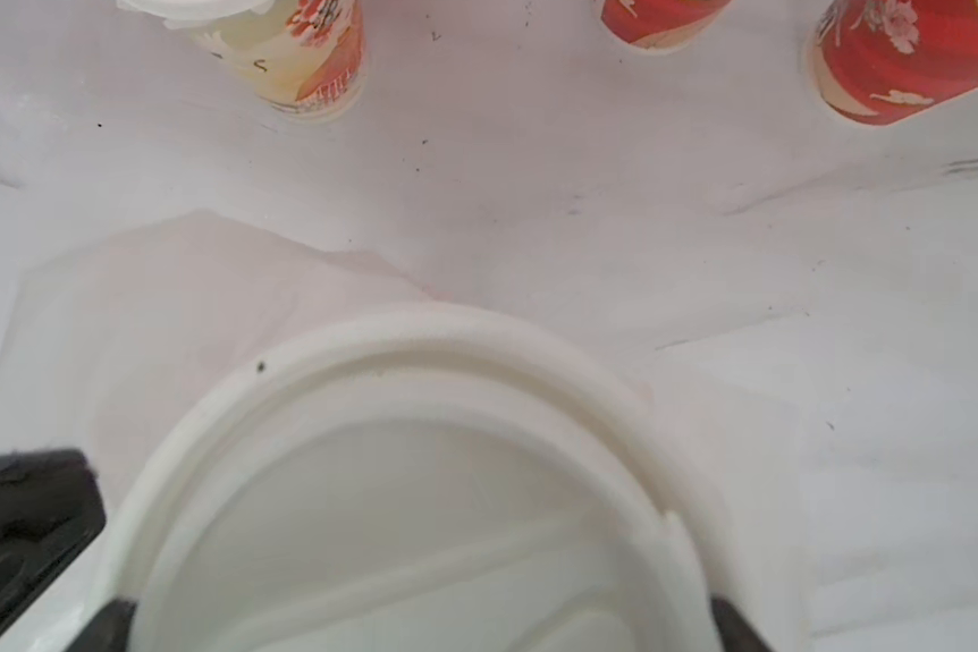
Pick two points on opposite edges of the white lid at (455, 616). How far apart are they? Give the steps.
True size: about 6.6 cm
Edges: (134, 616), (709, 616)
Size in pixels = 709 - 134 = 575 px
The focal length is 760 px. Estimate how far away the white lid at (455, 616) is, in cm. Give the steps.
Depth = focal length * true size / size in pixels = 760 * 6.6 / 575 = 8.7 cm
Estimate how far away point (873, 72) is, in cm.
31.4
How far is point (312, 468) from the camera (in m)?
0.092
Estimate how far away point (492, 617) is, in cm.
8.6
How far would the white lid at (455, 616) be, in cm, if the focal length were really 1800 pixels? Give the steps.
Depth = focal length * true size / size in pixels = 1800 * 6.6 / 575 = 20.7 cm
